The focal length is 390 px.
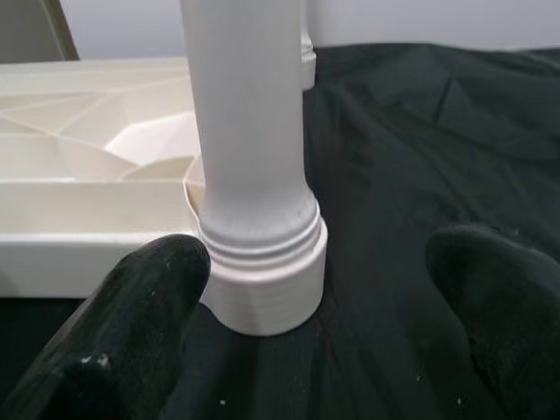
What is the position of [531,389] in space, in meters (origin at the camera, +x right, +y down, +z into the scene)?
(0.041, 0.029, 0.063)

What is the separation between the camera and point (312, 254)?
136 millimetres

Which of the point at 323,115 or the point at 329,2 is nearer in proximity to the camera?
the point at 323,115

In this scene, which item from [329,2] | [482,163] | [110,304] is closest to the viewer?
[110,304]

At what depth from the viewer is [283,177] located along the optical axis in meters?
0.120

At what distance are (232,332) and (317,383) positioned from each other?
3.8 cm

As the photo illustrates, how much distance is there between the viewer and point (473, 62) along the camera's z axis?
409 mm

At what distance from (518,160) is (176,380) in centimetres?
25.1

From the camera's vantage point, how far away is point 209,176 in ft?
0.407

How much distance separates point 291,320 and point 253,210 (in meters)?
0.047

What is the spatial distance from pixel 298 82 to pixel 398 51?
0.391 metres

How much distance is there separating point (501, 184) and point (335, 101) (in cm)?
16.6

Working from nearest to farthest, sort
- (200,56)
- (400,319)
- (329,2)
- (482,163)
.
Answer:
(200,56) → (400,319) → (482,163) → (329,2)

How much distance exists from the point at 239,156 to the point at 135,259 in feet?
0.152

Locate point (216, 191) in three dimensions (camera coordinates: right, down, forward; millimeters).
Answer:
(-20, -6, 124)

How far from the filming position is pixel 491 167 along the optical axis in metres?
0.241

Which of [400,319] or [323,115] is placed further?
[323,115]

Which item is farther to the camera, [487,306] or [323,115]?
[323,115]

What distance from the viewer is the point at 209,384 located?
0.133 metres

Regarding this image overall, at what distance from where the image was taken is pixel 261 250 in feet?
0.413

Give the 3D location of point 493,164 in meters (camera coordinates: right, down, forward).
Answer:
(0.136, -0.029, 0.245)

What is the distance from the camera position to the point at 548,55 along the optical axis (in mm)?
421

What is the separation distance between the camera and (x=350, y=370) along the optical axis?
0.132 metres
